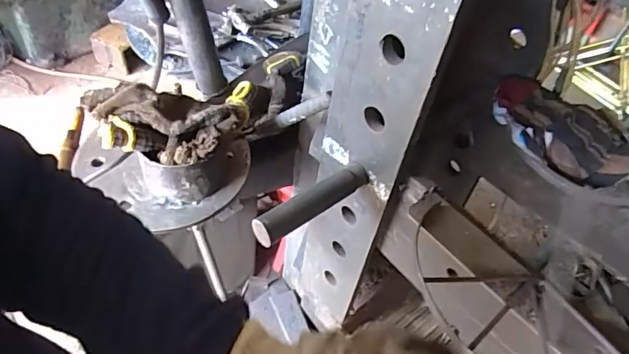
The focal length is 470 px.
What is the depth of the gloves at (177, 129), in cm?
59.6
